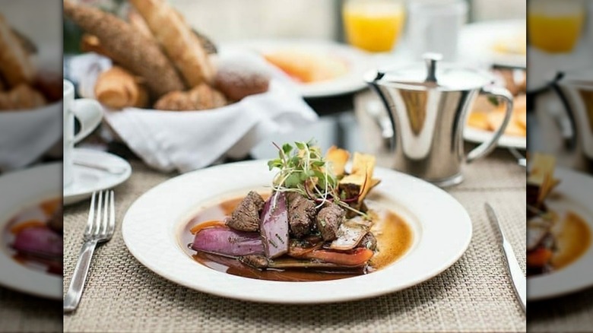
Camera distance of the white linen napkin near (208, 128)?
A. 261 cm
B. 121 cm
B
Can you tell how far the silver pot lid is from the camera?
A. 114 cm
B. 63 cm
A
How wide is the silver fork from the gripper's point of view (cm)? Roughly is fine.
2 cm
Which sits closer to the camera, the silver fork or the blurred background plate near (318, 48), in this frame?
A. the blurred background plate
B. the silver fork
B
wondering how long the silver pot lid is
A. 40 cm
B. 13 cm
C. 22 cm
B
